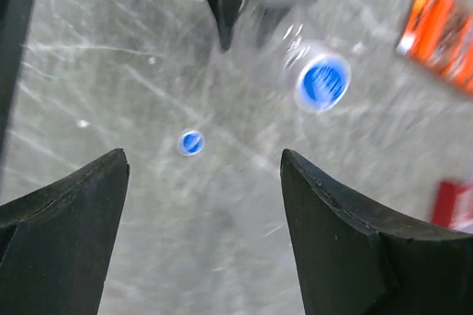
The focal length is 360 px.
[request] How far am I from the loose blue cap at pixel (191, 142), measured at the fingertips? Use millimeters.
[reply] 296 millimeters.
